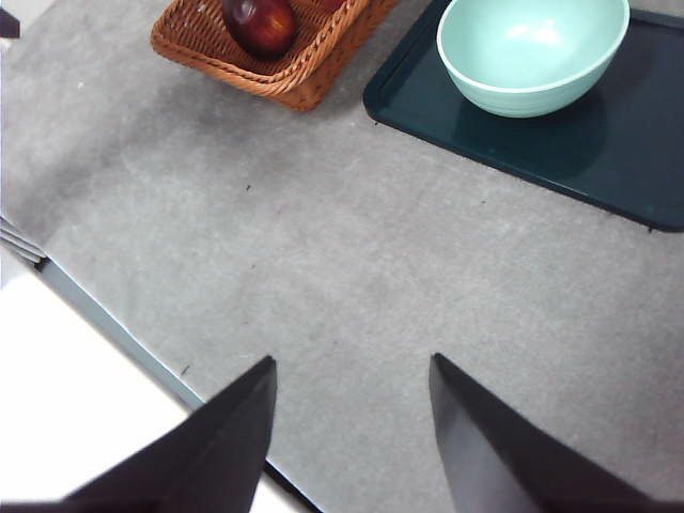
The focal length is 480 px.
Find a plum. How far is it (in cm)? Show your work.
Position in the image: (259, 24)
Opposite edges: (229, 30), (297, 30)
Size in pixels = 297 - 229 = 68 px
True size ≈ 6.2 cm
Distance = focal length × true size / size in pixels = 480 × 6.2 / 68 = 43.8 cm
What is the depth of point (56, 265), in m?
0.446
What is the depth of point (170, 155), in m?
0.461
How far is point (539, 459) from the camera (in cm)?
7.5
